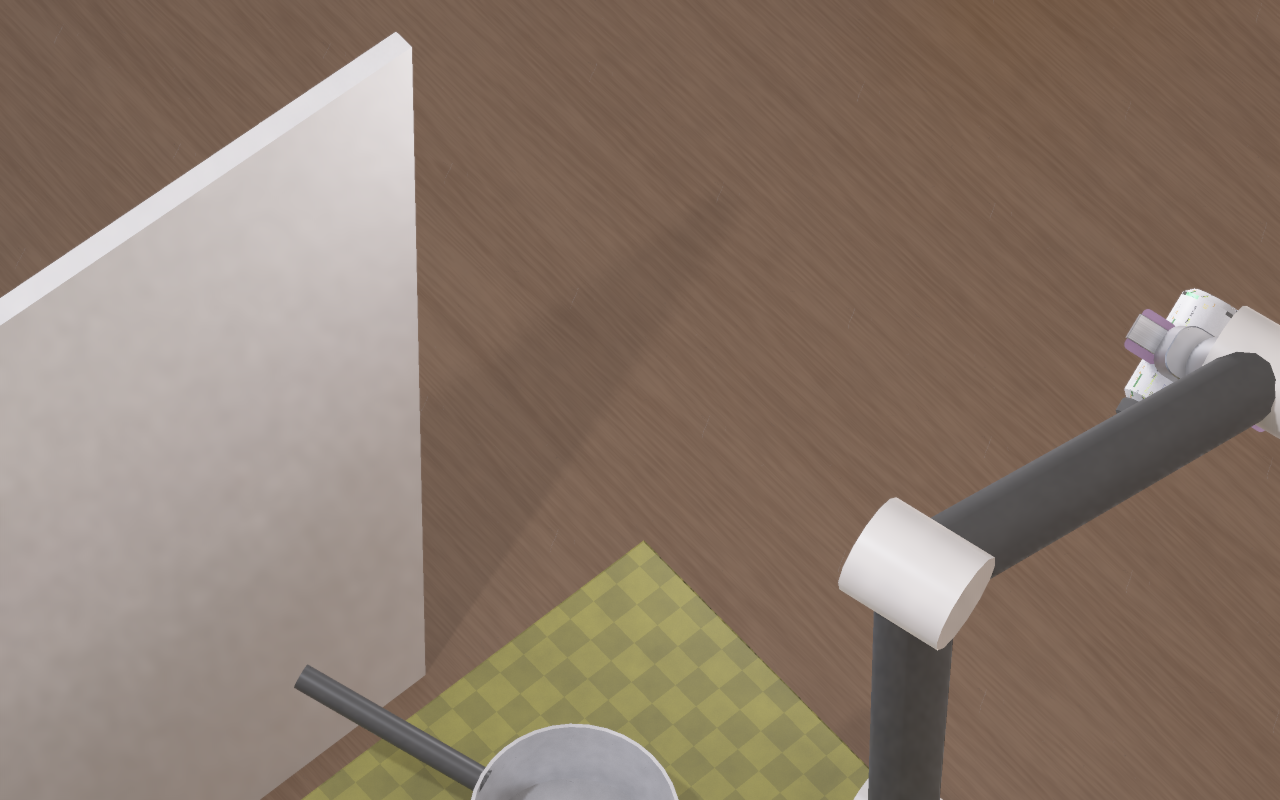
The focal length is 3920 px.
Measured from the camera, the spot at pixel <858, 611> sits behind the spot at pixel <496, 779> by one hundred one centimetres.
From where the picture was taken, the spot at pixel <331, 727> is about four hundred five centimetres away.
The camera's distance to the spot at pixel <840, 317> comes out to four hundred thirty-eight centimetres.
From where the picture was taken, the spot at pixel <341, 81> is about three hundred fifteen centimetres away.
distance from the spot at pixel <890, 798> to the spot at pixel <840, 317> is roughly one hundred forty-eight centimetres
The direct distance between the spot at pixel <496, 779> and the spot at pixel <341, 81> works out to fifty-eight centimetres.
